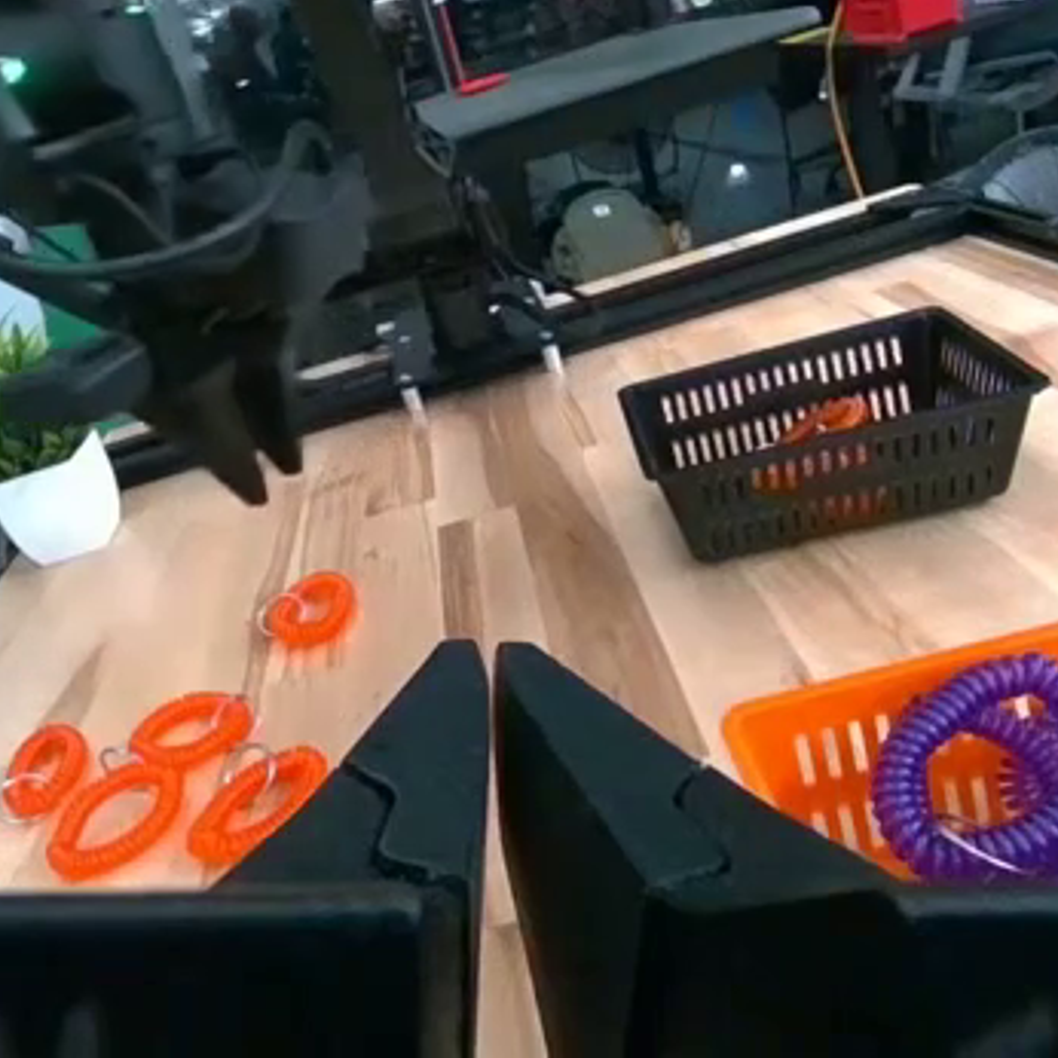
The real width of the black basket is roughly 15 cm.
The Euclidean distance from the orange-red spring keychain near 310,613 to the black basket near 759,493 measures 23 cm.
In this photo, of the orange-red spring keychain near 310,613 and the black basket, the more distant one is the orange-red spring keychain.
